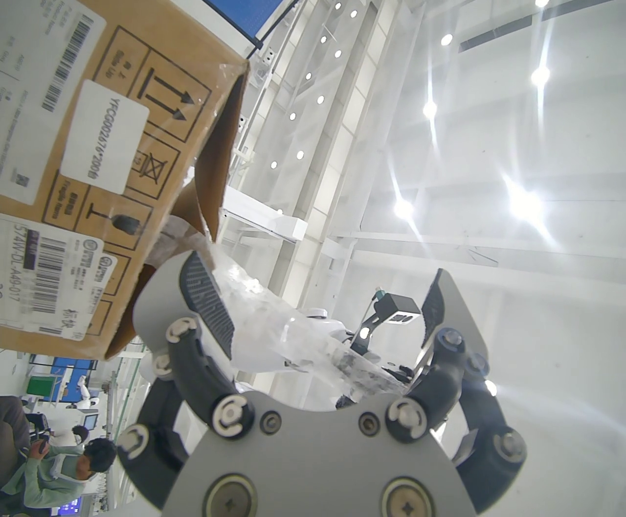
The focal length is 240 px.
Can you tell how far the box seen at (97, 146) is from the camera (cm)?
Approx. 11.1 cm

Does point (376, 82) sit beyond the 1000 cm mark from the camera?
No

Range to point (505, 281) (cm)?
Approx. 365.4 cm

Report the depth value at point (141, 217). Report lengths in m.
Approx. 0.141 m

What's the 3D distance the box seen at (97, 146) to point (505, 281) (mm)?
Approx. 4719 mm

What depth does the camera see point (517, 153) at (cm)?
Approx. 363.7 cm

